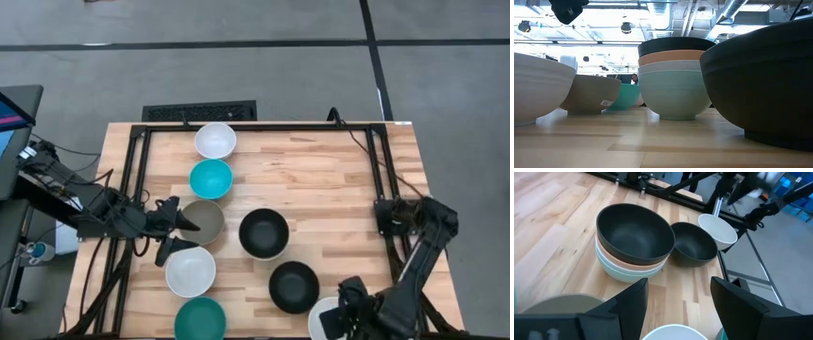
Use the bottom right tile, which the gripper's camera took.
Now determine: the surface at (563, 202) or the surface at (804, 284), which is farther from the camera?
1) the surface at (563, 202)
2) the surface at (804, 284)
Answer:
2) the surface at (804, 284)
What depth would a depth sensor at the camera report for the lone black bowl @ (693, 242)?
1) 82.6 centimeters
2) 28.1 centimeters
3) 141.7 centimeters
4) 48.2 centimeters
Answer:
4) 48.2 centimeters
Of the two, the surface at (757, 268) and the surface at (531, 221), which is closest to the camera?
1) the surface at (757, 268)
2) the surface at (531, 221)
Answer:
2) the surface at (531, 221)
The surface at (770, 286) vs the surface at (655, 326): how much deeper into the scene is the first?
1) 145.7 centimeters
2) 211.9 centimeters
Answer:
1) 145.7 centimeters
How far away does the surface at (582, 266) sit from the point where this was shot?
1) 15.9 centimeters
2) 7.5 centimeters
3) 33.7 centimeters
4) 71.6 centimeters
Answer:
3) 33.7 centimeters
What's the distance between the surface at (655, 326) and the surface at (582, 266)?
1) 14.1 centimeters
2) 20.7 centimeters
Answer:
2) 20.7 centimeters
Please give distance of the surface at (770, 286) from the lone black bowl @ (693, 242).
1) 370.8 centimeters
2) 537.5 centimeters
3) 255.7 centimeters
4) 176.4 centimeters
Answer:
4) 176.4 centimeters
